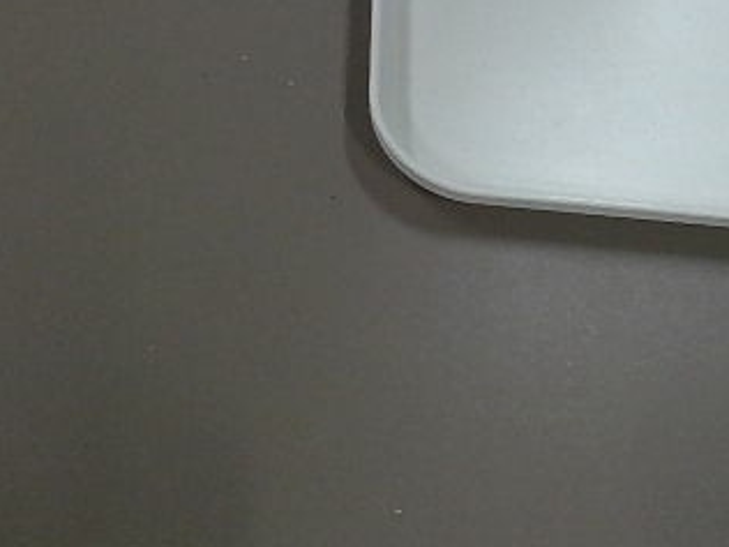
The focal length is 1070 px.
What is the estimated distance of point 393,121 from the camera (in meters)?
0.35

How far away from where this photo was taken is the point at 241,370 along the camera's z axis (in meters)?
0.31

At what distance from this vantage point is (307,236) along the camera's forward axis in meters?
0.33

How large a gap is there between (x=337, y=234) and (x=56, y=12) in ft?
0.38

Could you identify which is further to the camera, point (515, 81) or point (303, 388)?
point (515, 81)

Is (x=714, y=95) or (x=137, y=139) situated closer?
(x=137, y=139)

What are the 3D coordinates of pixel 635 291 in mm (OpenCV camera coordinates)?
(86, 6, 336)

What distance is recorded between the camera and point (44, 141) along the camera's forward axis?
0.33 m

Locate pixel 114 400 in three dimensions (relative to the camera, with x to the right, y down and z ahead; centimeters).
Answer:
(-6.8, 3.4, 29.8)

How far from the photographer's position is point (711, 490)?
1.020ft

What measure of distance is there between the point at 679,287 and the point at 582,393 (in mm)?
52

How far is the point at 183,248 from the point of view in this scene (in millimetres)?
320

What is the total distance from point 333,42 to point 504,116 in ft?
0.20

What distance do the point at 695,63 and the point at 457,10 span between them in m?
0.09

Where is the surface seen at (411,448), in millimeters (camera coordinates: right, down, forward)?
(13, 49, 304)

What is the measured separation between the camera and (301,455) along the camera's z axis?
299 millimetres

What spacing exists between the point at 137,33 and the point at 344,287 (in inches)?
4.32

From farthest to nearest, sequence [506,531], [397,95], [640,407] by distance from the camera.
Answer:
1. [397,95]
2. [640,407]
3. [506,531]

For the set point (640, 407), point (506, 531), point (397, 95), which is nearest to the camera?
point (506, 531)

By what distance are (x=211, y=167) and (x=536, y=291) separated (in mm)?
108

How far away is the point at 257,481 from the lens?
11.57 inches

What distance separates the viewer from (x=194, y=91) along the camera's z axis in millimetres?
344

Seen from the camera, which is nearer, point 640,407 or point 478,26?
point 640,407
